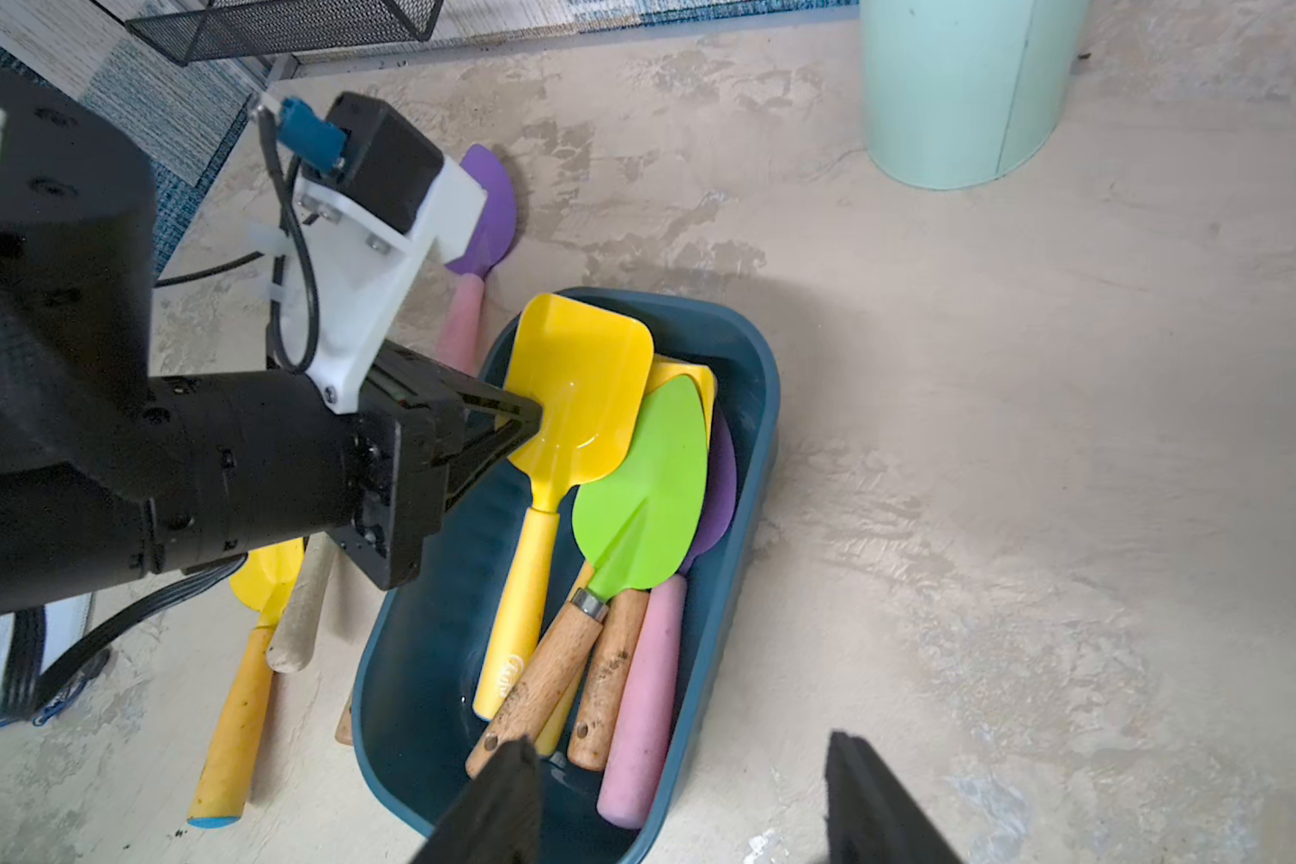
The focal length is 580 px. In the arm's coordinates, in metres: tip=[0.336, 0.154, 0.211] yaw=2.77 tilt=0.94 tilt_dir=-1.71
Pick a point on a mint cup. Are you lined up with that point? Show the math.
Mint cup: at (968, 51)
Going straight down, the gripper lands at: (809, 753)
Offset right in the picture ~ 0.110 m
Offset up in the picture ~ 0.282 m
Picture right, in the arm's axes = (cos(yaw), sin(yaw)) = (cos(2.77), sin(2.77)) = (-0.932, 0.363)
Picture up, in the arm's axes = (-sin(yaw), cos(yaw)) = (-0.363, -0.932)
Move = offset right * picture right + offset up * picture up = 0.110 * (-0.932, 0.363) + 0.282 * (-0.363, -0.932) = (-0.205, -0.223) m
Goal = tip + move = (0.336, 0.154) + (-0.205, -0.223) = (0.131, -0.069) m
Distance to move = sqrt((-0.205)**2 + (-0.223)**2) = 0.303 m
Lined up (within 0.02 m)? 0.303 >= 0.02, so no
